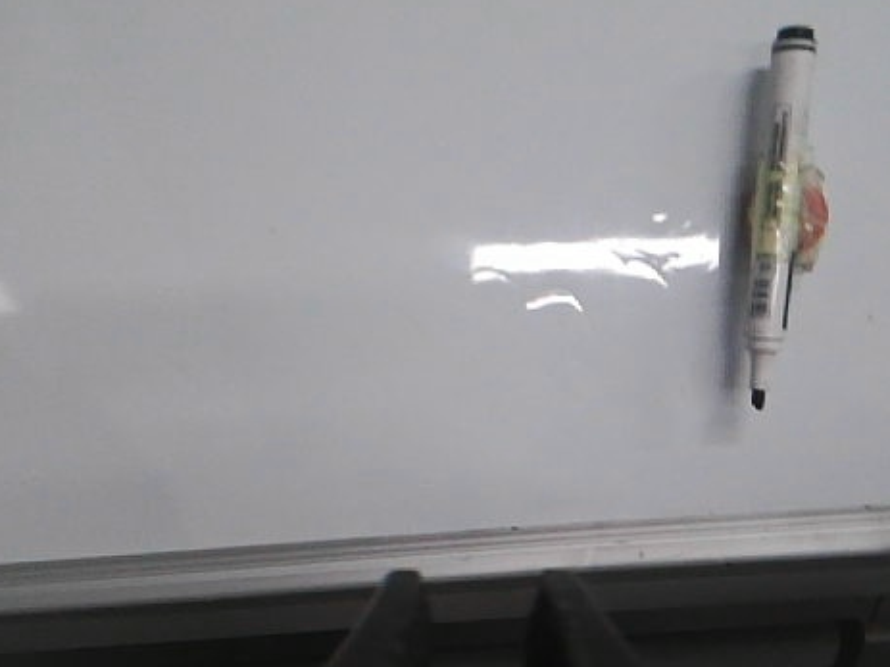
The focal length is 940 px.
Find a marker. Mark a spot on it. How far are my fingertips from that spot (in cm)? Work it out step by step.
Where the fingertips would meet: pixel (478, 638), depth ~ 11.6 cm
Marker: pixel (777, 191), depth ~ 33.0 cm
Forward = object depth - fingertip depth = 33.0 - 11.6 = 21.4 cm
Right of the fingertips ~ 10.3 cm
Down from the fingertips ~ -9.5 cm
Straight-line distance = sqrt(forward**2 + right**2 + down**2) = sqrt(21.4**2 + 10.3**2 + (-9.5)**2) = 25.6 cm
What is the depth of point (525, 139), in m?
0.349
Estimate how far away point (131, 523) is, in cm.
35.3
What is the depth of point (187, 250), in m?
0.346
